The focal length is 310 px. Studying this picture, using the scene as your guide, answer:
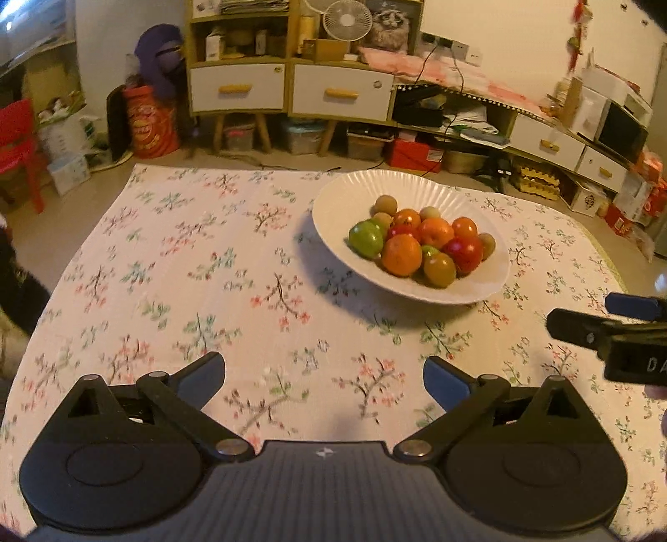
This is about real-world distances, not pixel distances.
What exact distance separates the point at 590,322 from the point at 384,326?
0.17 meters

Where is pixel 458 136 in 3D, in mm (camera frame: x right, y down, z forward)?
(531, -591, 1047)

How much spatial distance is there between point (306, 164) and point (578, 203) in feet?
4.64

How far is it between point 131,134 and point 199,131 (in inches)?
13.82

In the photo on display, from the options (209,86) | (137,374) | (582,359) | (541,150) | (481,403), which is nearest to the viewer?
(481,403)

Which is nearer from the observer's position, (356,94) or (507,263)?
(507,263)

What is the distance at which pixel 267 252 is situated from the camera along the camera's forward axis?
0.30m

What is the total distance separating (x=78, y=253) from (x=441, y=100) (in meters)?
1.18

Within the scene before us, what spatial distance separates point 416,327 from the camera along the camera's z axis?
0.26 m

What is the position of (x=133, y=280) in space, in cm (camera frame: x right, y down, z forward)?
(-18.9, -0.5, 26.6)

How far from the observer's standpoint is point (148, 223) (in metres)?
0.33

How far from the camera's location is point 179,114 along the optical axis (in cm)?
111.0

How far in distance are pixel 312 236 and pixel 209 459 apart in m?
0.28

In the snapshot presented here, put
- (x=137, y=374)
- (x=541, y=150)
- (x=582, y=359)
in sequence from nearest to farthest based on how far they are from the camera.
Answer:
(x=137, y=374)
(x=582, y=359)
(x=541, y=150)

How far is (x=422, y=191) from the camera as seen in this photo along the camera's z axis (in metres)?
0.36

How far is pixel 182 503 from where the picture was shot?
39 millimetres

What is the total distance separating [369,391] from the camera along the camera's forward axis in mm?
221

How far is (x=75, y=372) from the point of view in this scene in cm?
19.4

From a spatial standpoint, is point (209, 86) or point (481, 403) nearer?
point (481, 403)

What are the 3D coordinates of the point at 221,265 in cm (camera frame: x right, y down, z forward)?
(-9.9, -1.9, 29.0)

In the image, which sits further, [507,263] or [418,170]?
[418,170]

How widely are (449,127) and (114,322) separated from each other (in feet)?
4.07

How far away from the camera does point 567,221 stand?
42.7 cm
